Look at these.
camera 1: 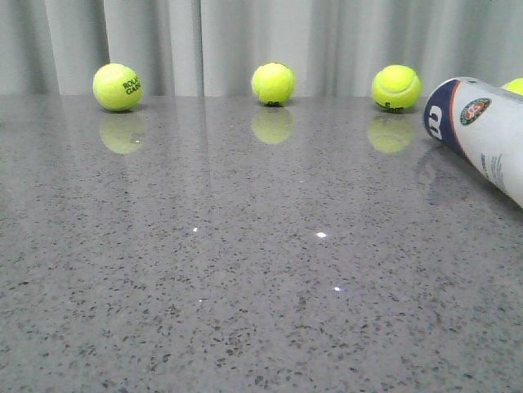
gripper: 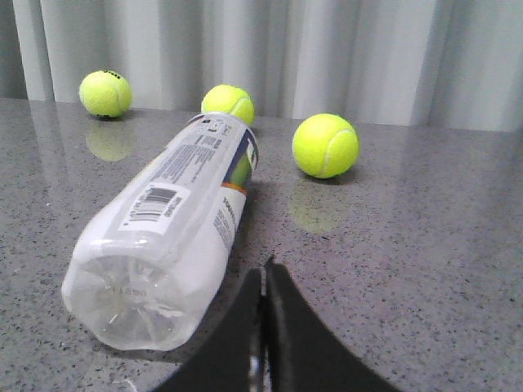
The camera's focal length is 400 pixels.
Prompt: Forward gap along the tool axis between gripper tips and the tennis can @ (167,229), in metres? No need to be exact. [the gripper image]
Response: 0.07 m

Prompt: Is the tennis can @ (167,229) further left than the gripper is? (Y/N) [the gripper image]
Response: Y

